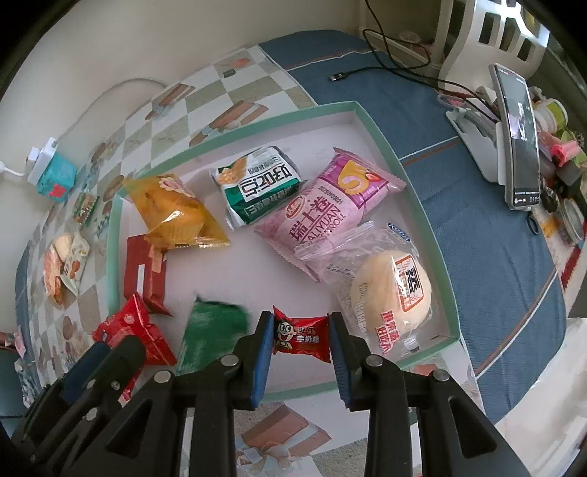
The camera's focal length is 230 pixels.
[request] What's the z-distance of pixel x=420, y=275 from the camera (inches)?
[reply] 5.0 inches
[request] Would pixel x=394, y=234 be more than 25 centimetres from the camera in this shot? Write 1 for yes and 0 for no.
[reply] 0
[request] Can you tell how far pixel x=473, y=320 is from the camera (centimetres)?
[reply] 14.9 centimetres
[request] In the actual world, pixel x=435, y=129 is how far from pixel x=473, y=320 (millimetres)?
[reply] 212 millimetres
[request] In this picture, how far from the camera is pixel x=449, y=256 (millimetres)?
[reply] 166 millimetres
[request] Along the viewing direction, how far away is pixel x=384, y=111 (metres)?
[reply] 0.209 metres
